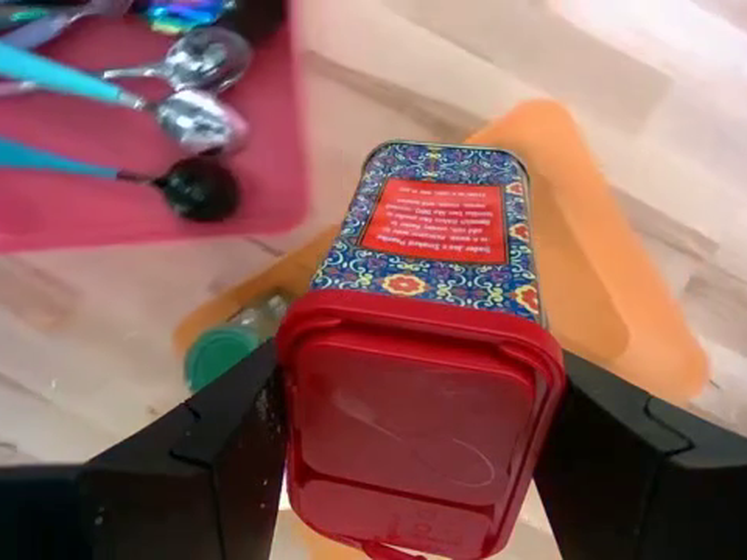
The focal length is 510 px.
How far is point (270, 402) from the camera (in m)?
0.08
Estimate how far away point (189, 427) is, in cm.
6.7
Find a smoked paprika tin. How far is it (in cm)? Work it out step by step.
Location: (422, 357)
Edge pixels: (279, 350), (559, 350)
Span in the image = 559 - 279 = 280 px
True span ≈ 4.3 cm
Depth = focal length · true span / span in the image = 510 · 4.3 / 280 = 7.8 cm
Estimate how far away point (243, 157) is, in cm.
34.3
